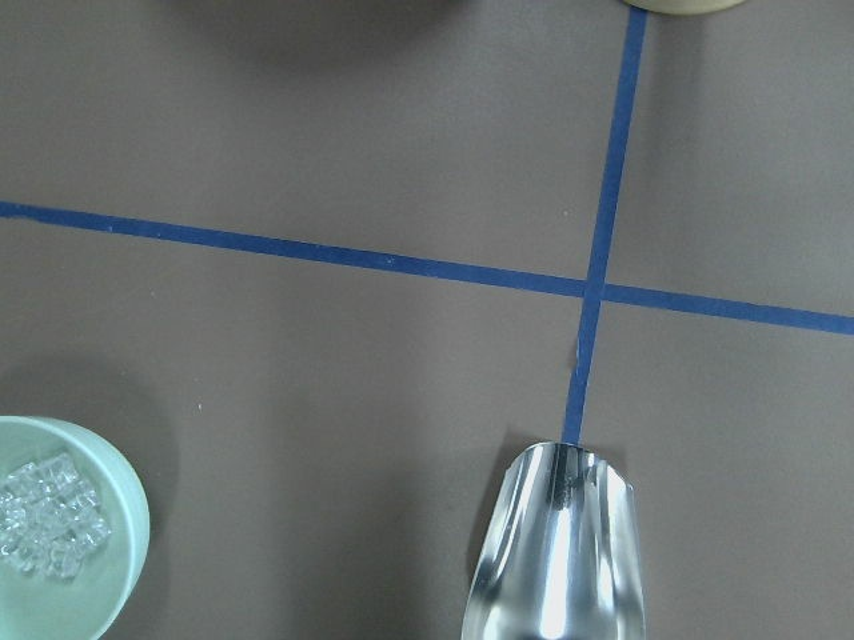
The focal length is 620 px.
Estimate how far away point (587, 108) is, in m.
0.348
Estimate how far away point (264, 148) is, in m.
0.361
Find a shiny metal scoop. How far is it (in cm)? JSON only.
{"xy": [558, 566], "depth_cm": 33.4}
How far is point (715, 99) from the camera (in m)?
0.343
